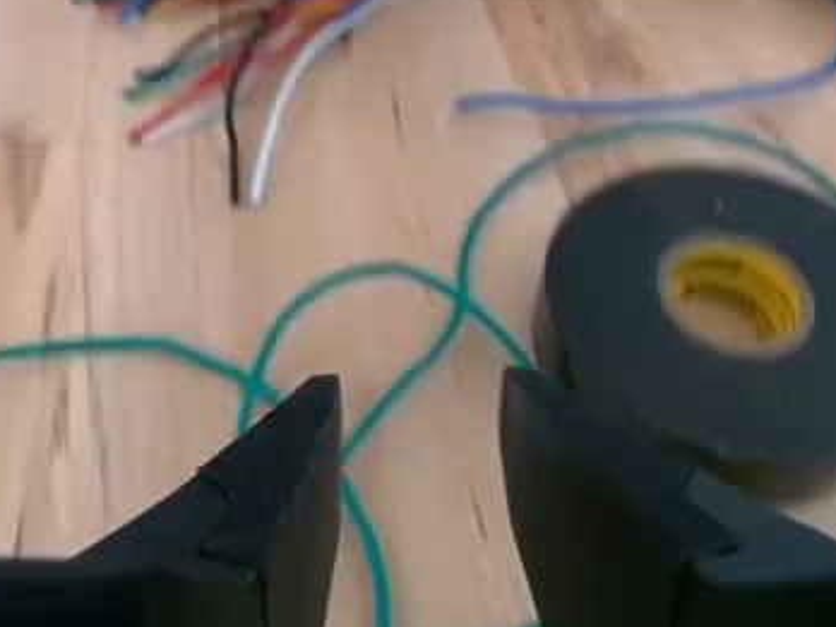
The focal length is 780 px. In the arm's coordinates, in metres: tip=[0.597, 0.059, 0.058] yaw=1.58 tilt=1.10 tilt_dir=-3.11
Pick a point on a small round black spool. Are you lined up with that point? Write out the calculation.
Small round black spool: pixel (781, 409)
Spot straight below the gripper: (431, 557)
Error right in the image ≈ 0.066 m
Error up in the image ≈ 0.017 m
Image right, in the arm's axes = (cos(yaw), sin(yaw)) = (cos(1.58), sin(1.58)) = (-0.009, 1.000)
Image up, in the arm's axes = (-sin(yaw), cos(yaw)) = (-1.000, -0.009)
Move = error right × image right + error up × image up = 0.066 × (-0.009, 1.000) + 0.017 × (-1.000, -0.009) = (-0.018, 0.066) m
Target = tip + move = (0.597, 0.059) + (-0.018, 0.066) = (0.579, 0.125) m
Length of the move = √((-0.018)² + 0.066²) = 0.068 m
Lined up (within 0.02 m)? 0.068 ≥ 0.02, so no
